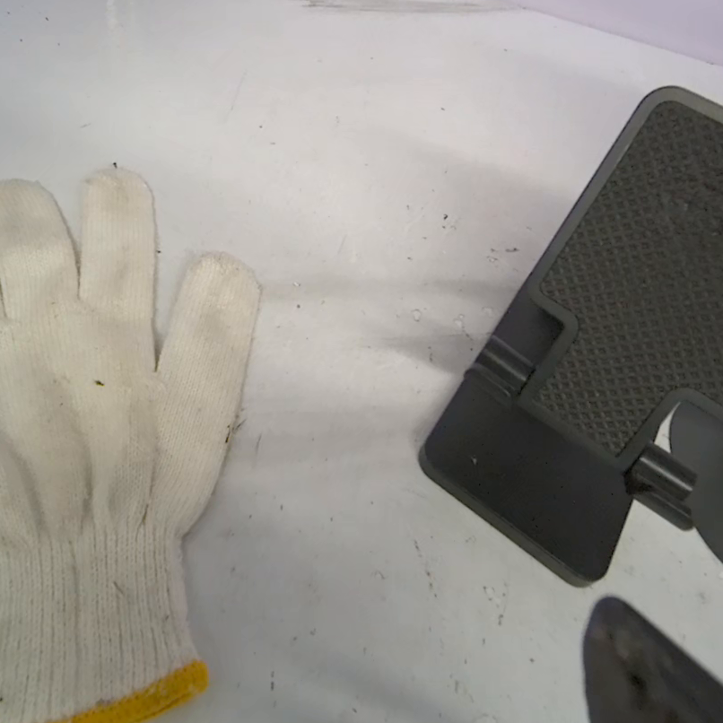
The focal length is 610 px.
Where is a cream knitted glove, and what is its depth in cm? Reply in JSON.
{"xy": [50, 448], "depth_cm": 20.6}
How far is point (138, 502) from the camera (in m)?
0.20
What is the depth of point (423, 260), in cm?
28.2
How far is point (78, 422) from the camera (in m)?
0.21
